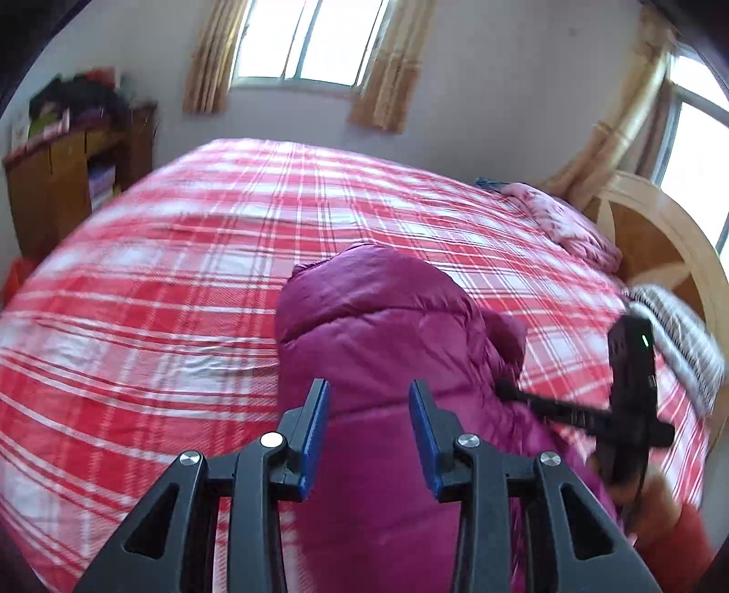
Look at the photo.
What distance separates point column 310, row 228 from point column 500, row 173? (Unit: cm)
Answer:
209.4
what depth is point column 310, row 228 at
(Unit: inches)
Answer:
18.9
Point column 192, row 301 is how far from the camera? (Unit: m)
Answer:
0.277
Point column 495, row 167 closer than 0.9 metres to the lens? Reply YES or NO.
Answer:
NO
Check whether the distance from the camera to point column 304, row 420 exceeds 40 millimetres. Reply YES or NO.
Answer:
YES
